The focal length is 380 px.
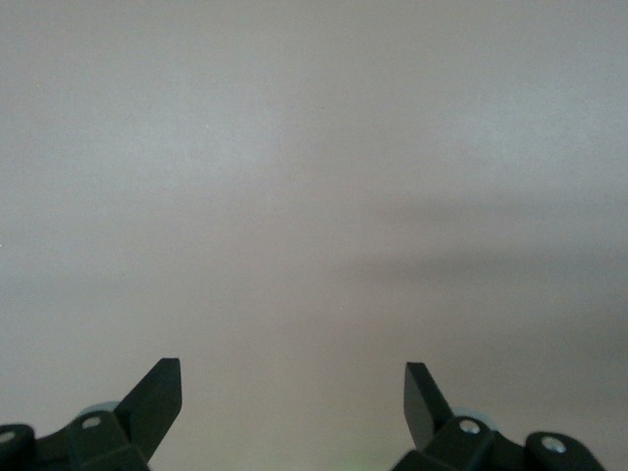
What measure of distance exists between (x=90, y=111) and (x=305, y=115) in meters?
0.324

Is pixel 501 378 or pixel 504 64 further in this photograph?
pixel 501 378

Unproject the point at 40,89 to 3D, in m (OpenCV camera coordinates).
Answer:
(-0.413, -0.224, 0.564)

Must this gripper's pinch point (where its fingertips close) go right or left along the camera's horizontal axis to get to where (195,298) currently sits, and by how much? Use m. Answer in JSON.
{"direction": "left", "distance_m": 0.187}

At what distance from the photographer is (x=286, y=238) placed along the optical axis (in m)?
0.598

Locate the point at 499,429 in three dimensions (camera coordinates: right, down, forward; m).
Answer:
(0.315, 0.326, 0.648)

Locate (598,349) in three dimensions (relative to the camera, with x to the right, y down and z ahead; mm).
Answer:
(465, 182, 623)

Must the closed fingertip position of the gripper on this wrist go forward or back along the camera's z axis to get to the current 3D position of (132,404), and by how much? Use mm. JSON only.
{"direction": "back", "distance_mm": 49}

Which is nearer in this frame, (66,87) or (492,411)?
(66,87)

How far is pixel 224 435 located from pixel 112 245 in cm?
37.3

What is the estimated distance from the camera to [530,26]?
1.780 feet

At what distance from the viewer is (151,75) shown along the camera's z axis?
0.559 metres

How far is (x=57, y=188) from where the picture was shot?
588mm

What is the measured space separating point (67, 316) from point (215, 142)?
380mm

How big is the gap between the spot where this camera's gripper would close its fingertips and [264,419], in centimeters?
55.2

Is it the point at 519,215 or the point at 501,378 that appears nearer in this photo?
the point at 519,215

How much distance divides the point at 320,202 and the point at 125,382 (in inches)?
17.74

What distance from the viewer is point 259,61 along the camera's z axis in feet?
1.820

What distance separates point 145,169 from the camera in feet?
1.910

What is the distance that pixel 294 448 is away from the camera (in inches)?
26.00

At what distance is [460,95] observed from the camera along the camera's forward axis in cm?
56.0

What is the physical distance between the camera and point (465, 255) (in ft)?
1.967

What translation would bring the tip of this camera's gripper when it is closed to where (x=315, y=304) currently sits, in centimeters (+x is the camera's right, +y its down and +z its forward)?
(0.8, 4.3, 45.1)

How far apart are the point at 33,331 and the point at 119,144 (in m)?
0.347

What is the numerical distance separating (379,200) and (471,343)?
283 millimetres
